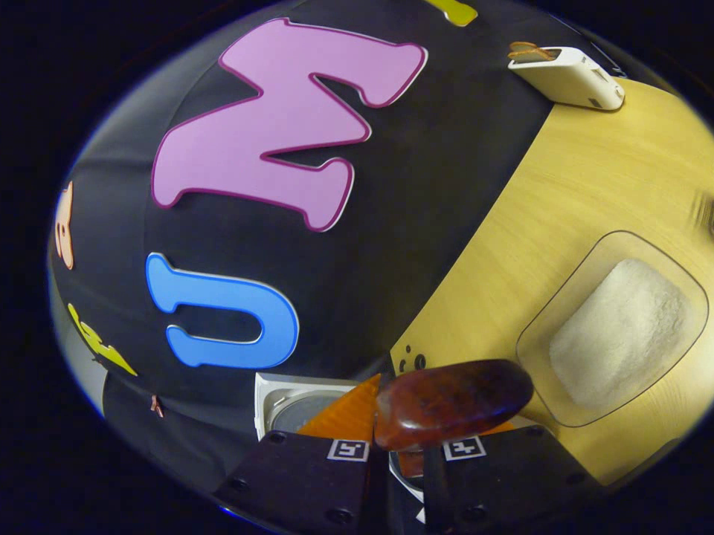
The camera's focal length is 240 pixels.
How far is the spot at pixel x=296, y=187 to the spot at pixel x=280, y=169, in centimeters? Format: JSON
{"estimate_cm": 3.6}
Work out how far the spot at pixel x=393, y=119 is from the camera's viewpoint. I need it in centimeters. Format: JSON
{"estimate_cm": 26.8}
How much distance separates the camera from the spot at pixel x=259, y=390, in centimeters? Format: JSON
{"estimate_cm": 27.2}
The spot at pixel x=416, y=140 is how far from the camera, in centimeters? Format: JSON
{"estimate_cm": 30.0}
Is the spot at pixel x=462, y=317 set back farther from the camera than the spot at pixel x=296, y=187? Format: JSON
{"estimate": true}
Is the spot at pixel x=280, y=169 nearer to the point the photo was taken from than the spot at pixel x=338, y=237? Format: JSON
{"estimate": true}
